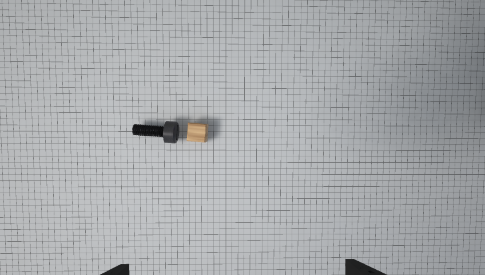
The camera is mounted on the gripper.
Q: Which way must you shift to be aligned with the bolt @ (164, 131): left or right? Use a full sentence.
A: From the hand's current position, the bolt @ (164, 131) is to the left.
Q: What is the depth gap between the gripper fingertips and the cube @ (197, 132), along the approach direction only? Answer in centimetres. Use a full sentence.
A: Along where the gripper points, the separation between its tips and the cube @ (197, 132) is 22.1 cm.
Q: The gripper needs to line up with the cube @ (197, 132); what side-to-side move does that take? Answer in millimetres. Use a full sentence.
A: Lining my fingers up with the cube @ (197, 132) takes a sideways move of 53 mm to the left.
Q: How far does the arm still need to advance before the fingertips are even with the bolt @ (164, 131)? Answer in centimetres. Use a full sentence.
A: The remaining forward travel before the fingers are even with the bolt @ (164, 131) is 21.6 cm.
